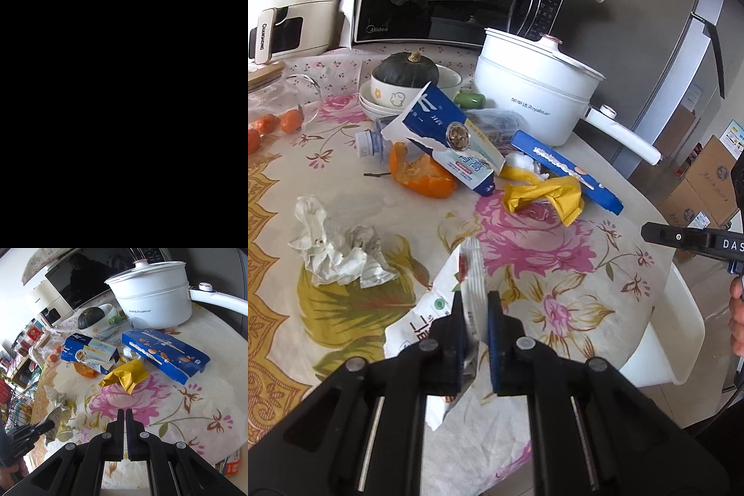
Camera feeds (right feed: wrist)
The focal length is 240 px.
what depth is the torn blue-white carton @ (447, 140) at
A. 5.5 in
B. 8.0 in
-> B. 8.0 in
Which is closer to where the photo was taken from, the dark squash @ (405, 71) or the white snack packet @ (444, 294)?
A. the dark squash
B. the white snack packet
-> B. the white snack packet
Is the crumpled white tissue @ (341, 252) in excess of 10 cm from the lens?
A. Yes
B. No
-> A. Yes
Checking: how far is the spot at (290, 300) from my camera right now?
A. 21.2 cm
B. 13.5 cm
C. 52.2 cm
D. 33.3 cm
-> B. 13.5 cm
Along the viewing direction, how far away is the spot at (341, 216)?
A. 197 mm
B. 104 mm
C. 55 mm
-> A. 197 mm
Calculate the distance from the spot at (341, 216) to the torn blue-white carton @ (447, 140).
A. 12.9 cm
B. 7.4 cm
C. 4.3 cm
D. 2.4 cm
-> A. 12.9 cm
